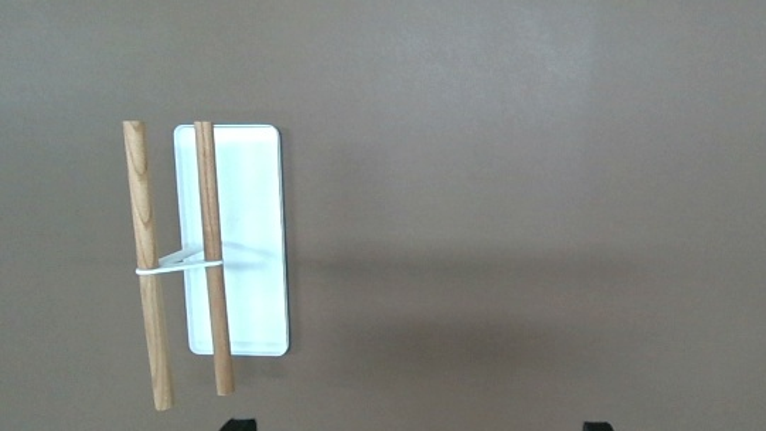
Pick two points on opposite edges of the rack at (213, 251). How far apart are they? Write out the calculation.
Actual size ≈ 23.6 cm
Edges: (200, 122), (224, 395)
Size in pixels = √((224 − 200)² + (395 − 122)²) = 274 px
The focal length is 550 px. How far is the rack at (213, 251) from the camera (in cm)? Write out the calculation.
Depth = focal length × actual size / size in pixels = 550 × 23.6 / 274 = 47.4 cm
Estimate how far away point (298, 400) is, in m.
0.590
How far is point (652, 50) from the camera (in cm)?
51.7
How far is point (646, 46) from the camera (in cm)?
51.6
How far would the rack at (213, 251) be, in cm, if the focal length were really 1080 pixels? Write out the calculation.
Depth = focal length × actual size / size in pixels = 1080 × 23.6 / 274 = 93.0 cm
